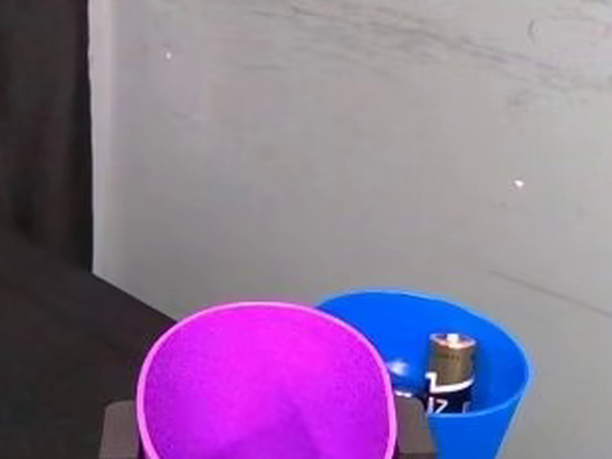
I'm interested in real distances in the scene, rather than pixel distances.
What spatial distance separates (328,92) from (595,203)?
25.9 centimetres

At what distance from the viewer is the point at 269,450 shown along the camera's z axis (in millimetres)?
181

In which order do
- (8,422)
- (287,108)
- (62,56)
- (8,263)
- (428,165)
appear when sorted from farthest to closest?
1. (62,56)
2. (287,108)
3. (428,165)
4. (8,263)
5. (8,422)

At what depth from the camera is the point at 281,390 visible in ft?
0.576

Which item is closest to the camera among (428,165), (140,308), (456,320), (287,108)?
(456,320)

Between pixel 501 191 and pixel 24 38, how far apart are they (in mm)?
537

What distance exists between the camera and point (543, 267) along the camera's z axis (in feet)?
2.316

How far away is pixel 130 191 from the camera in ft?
3.280

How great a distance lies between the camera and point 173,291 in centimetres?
102.0

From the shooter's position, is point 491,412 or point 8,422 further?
point 8,422

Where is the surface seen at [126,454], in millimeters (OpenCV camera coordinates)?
(-34, 42, 148)

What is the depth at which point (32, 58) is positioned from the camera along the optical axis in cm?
85.6

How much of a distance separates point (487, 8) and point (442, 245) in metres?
0.224

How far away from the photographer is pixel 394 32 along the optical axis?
2.301 feet

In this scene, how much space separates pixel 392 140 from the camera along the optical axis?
0.744 metres

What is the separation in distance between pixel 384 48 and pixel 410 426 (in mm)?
593

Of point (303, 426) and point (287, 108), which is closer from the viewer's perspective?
point (303, 426)

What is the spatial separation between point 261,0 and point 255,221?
24.9 cm

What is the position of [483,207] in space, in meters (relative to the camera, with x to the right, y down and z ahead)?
(0.155, -0.020, 0.717)

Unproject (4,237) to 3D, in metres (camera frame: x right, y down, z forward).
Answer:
(-0.248, 0.007, 0.622)

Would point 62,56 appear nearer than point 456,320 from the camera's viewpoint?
No

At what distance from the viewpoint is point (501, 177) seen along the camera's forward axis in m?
0.696

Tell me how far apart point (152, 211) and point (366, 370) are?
851mm
